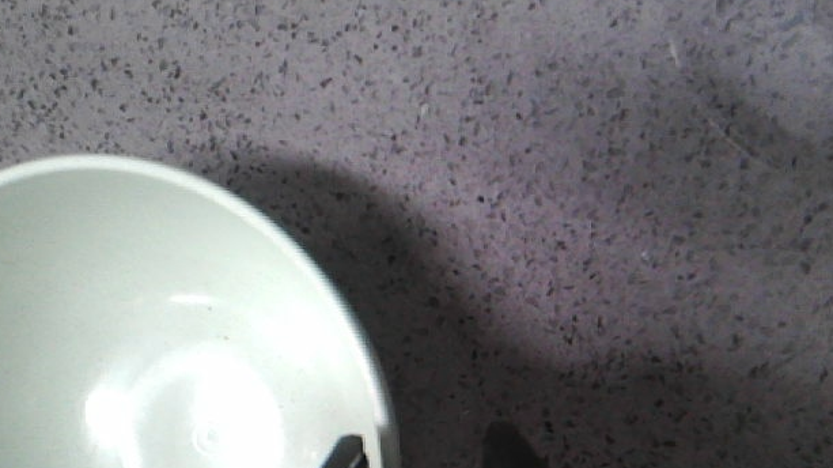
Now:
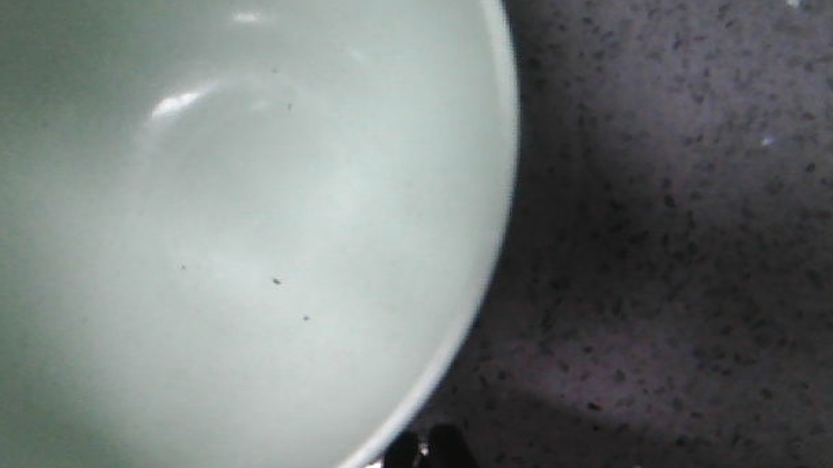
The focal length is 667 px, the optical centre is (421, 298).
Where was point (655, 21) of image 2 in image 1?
[531, 270]
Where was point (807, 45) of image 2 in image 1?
[656, 298]
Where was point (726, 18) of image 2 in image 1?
[589, 271]
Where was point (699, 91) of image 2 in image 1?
[568, 335]
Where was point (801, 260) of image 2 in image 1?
out of view
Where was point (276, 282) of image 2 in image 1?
out of view
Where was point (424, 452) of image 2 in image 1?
on the gripper
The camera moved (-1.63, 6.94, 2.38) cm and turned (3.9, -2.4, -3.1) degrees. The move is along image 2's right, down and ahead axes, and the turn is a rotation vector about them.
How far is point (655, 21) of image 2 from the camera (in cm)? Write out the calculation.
Same point in image 1: (531, 270)
Lens distortion: small
Corrected for the turn = (531, 270) rotated by (-3.9, 2.4, 3.1) degrees = (560, 322)
Parallax in y = 322 - 21 = 301 px
Pixels from centre = 322 - 298 = 24 px
Depth = (focal length * move down - pixels from centre * move ahead) / parallax = (667 * 6.94 - 24 * 2.38) / 301 = (4628.98 - 57.12) / 301 = 4571.86 / 301 = 15.2 cm
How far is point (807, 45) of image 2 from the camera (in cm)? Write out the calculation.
Same point in image 1: (656, 298)
Lens distortion: small
Corrected for the turn = (656, 298) rotated by (-3.9, 2.4, 3.1) degrees = (687, 358)
Parallax in y = 358 - 45 = 313 px
Pixels from centre = 358 - 298 = 60 px
Depth = (focal length * move down - pixels from centre * move ahead) / parallax = (667 * 6.94 - 60 * 2.38) / 313 = (4628.98 - 142.8) / 313 = 4486.18 / 313 = 14.3 cm
